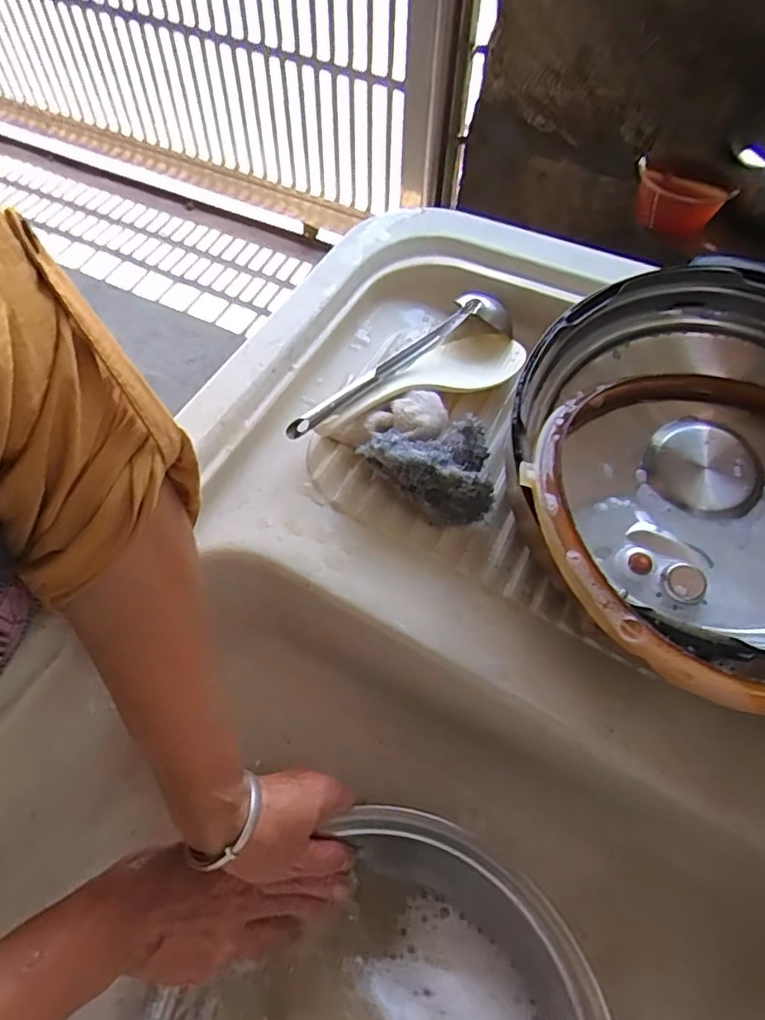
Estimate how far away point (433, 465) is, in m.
0.40
